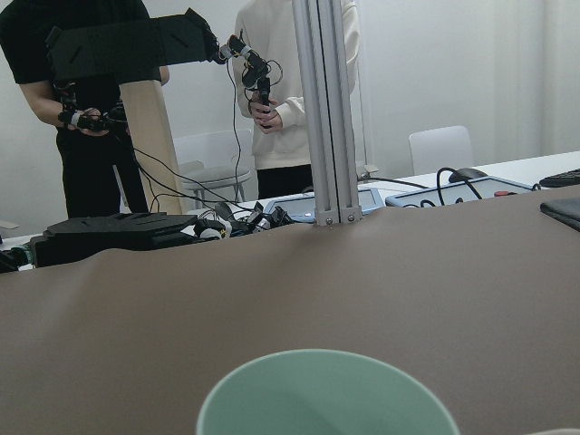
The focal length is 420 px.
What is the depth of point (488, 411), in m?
0.25
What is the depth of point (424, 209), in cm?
64.4
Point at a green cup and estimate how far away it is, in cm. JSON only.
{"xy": [275, 401], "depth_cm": 20.3}
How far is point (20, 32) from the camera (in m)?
1.43
